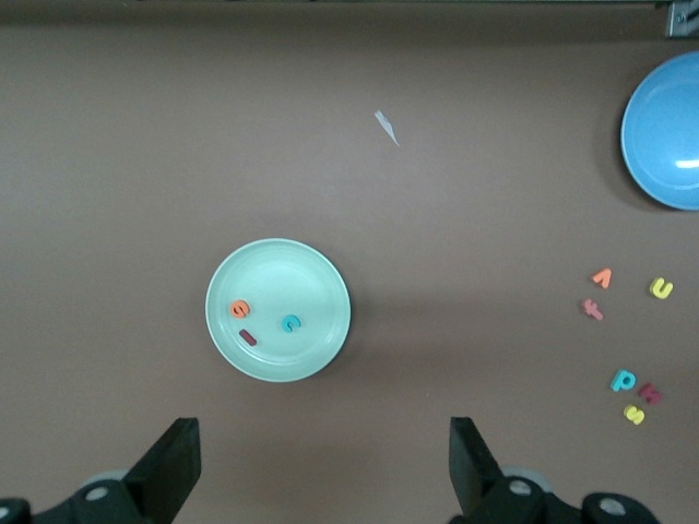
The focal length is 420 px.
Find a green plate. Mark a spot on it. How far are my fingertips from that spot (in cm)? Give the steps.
Where the fingertips would meet: pixel (326, 426), depth ~ 16.4 cm
Green plate: pixel (282, 277), depth ~ 58.8 cm
Ahead = object depth - fingertip depth = 58.8 - 16.4 = 42.4 cm
Right of the fingertips ~ -8.8 cm
Down from the fingertips ~ -4.7 cm
Total distance = sqrt(ahead**2 + right**2 + down**2) = sqrt(42.4**2 + (-8.8)**2 + (-4.7)**2) = 43.6 cm
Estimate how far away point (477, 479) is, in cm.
11.5
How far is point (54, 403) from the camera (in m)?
0.622
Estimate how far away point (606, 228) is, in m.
0.572
